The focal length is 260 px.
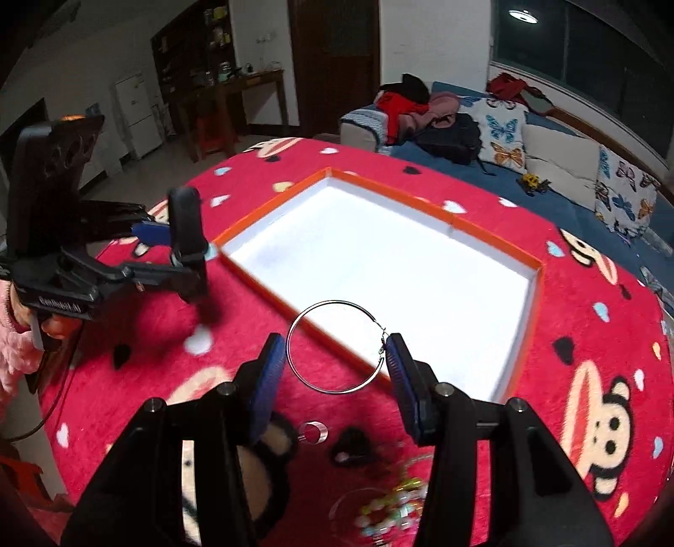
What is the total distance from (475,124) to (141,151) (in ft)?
14.400

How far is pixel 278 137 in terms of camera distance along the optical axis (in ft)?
8.080

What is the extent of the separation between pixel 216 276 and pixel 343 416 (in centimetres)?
19.2

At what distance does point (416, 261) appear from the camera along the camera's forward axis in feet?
0.835

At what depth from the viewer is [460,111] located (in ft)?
3.855

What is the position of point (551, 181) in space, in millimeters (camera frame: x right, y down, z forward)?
(1209, -525, 1015)

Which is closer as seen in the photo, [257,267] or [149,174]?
[257,267]

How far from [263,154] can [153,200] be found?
2083 mm

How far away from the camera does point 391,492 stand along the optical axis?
125mm

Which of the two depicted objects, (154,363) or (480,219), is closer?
(154,363)

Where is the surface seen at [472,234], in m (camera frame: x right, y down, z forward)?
(0.148, -0.044, 0.254)

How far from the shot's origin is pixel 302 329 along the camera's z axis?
0.212 meters

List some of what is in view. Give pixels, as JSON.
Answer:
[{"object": "large silver hoop earring", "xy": [295, 337]}, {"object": "beaded bracelet", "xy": [388, 509]}, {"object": "red cartoon blanket", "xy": [590, 337]}, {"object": "small silver ring", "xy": [312, 434]}]

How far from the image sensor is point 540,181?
1055 millimetres

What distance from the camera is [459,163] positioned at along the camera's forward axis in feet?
3.742

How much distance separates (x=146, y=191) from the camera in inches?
79.18

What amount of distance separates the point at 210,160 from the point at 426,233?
2661 mm

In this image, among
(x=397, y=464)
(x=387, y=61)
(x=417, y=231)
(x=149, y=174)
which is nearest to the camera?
(x=397, y=464)
